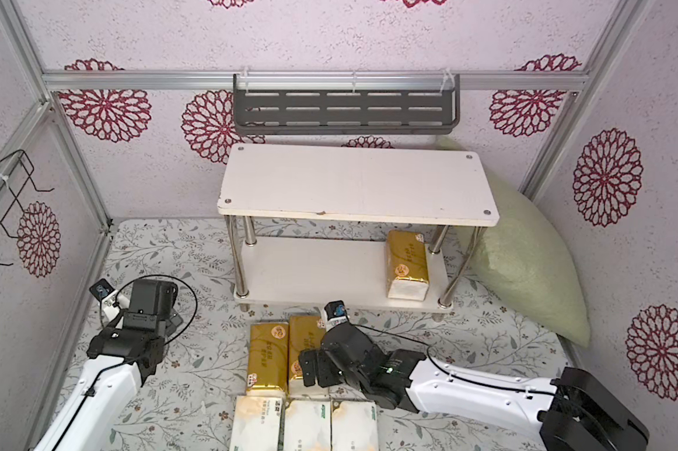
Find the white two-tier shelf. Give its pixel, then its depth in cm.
(450, 185), 81.3 cm
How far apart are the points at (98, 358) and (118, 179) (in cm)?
74.6
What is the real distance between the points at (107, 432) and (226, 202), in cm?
42.7
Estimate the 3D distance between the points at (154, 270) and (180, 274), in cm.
7.2
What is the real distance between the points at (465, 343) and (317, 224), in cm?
50.0
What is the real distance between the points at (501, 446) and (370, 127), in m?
0.70
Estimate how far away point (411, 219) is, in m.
0.77
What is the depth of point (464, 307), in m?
1.06
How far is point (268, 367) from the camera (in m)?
0.88
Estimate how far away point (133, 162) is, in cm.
113.4
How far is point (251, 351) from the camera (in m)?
0.90
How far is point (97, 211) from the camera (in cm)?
122.7
